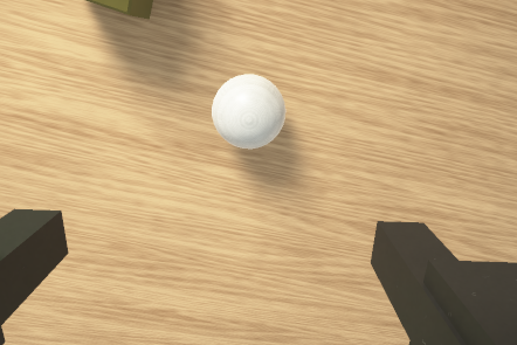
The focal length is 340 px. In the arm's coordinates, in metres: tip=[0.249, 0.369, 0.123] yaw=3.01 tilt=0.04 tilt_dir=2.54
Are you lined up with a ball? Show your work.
Ball: at (248, 111)
Spot straight below the gripper: (235, 124)
Offset right in the image ≈ 0.009 m
Offset up in the image ≈ 0.009 m
Image right, in the arm's axes = (cos(yaw), sin(yaw)) = (cos(3.01), sin(3.01)) = (-0.991, 0.131)
Image up, in the arm's axes = (-sin(yaw), cos(yaw)) = (-0.131, -0.991)
Move = offset right · image right + offset up · image up = 0.009 · (-0.991, 0.131) + 0.009 · (-0.131, -0.991) = (-0.010, -0.008) m
New position = tip + move = (0.249, 0.369) + (-0.010, -0.008) = (0.239, 0.361) m
Length of the move = √((-0.010)² + (-0.008)²) = 0.013 m
Lined up (within 0.02 m)? 0.013 < 0.02, so yes
